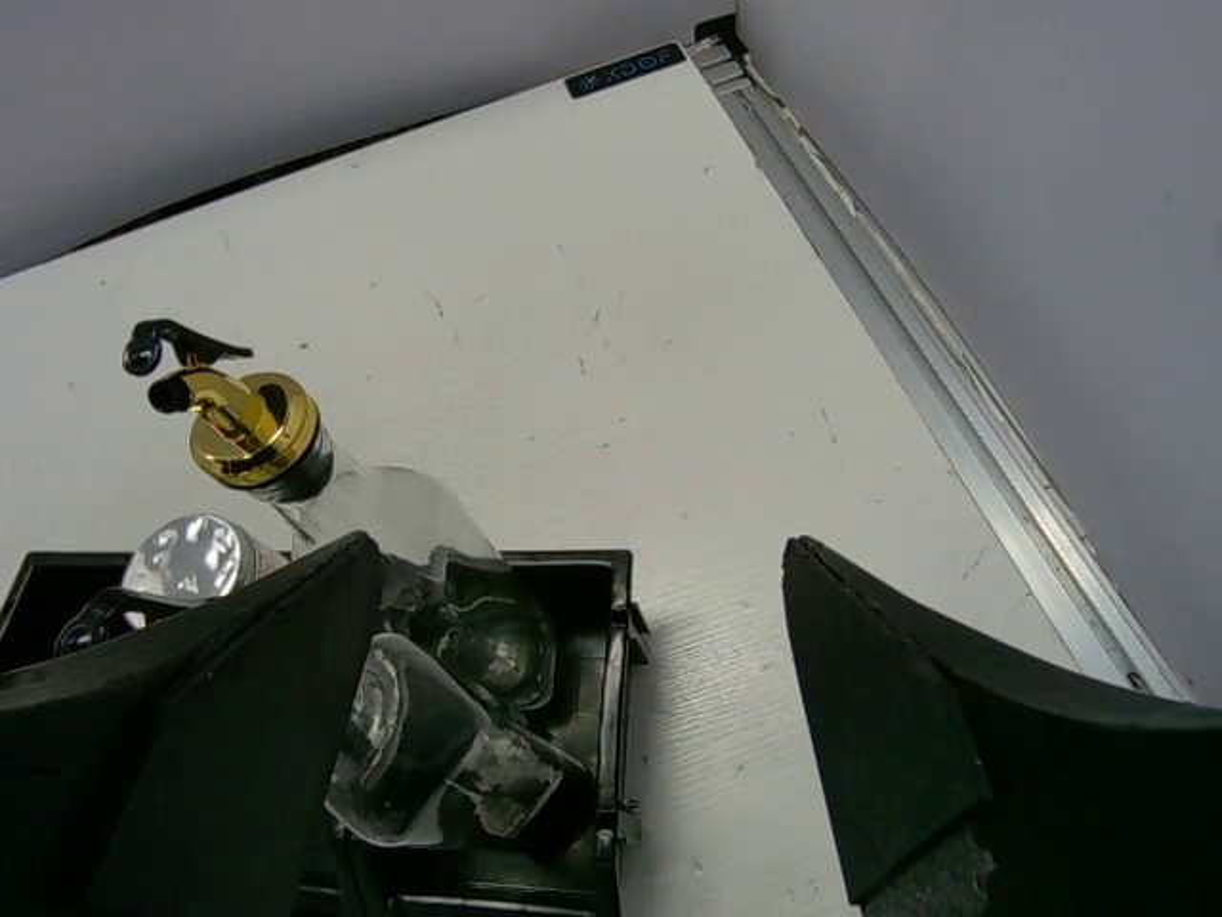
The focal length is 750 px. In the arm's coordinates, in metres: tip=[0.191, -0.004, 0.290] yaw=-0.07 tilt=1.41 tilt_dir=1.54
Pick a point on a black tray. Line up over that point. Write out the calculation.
Black tray: pixel (583, 587)
Where the gripper would land: (700, 763)
Offset right in the image ≈ -0.052 m
Offset up in the image ≈ 0.080 m
Image right, in the arm's axes = (cos(yaw), sin(yaw)) = (cos(-0.07), sin(-0.07)) = (0.998, -0.070)
Image up, in the arm's axes = (-sin(yaw), cos(yaw)) = (0.070, 0.998)
Move = offset right * image right + offset up * image up = -0.052 * (0.998, -0.070) + 0.080 * (0.070, 0.998) = (-0.046, 0.083) m
Target = tip + move = (0.191, -0.004) + (-0.046, 0.083) = (0.145, 0.079) m
Distance to move = sqrt((-0.046)^2 + 0.083^2) = 0.095 m
Lined up already (within 0.02 m)? 0.095 >= 0.02, so no
